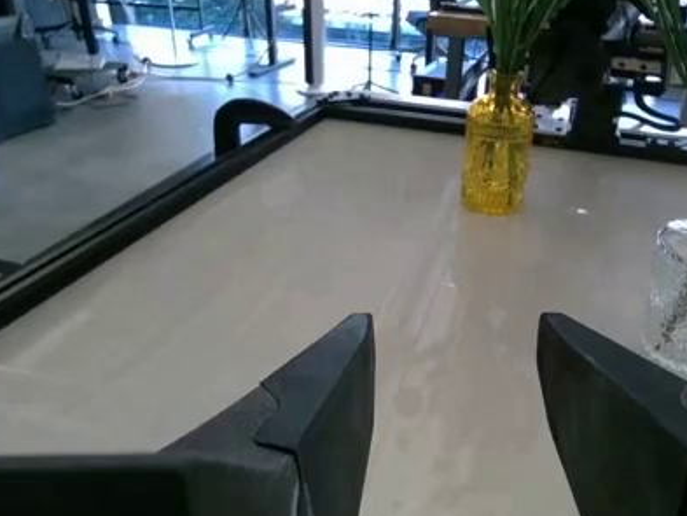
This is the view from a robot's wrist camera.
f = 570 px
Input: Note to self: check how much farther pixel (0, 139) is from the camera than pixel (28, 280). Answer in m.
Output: 3.12 metres
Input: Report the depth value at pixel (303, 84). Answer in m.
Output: 4.62 metres
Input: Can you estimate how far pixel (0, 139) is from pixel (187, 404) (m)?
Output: 3.82 metres
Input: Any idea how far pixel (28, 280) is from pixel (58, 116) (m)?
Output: 4.00 metres
